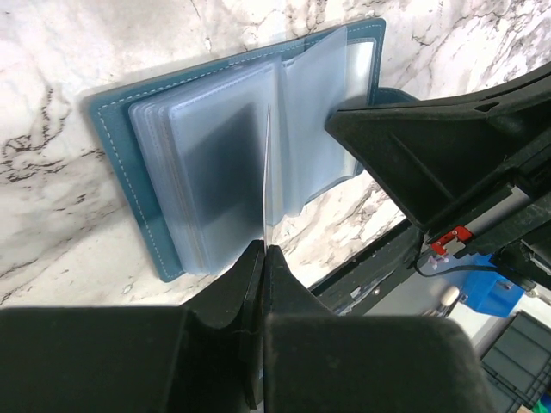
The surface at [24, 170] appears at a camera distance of 12 centimeters.
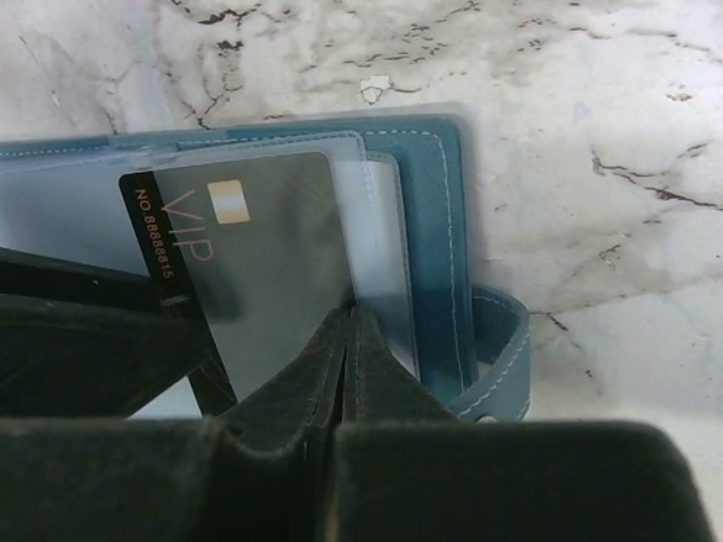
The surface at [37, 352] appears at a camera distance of 12 centimeters.
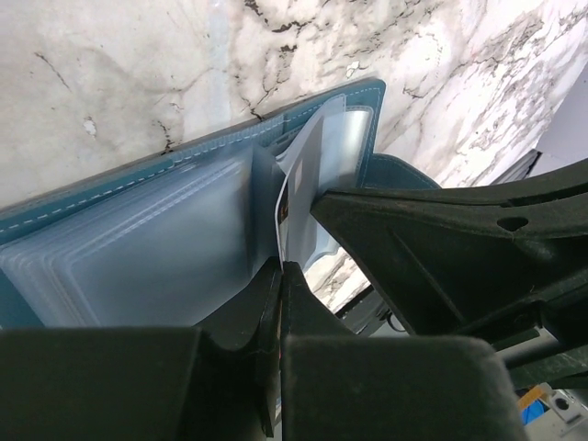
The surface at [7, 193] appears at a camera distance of 8 centimeters.
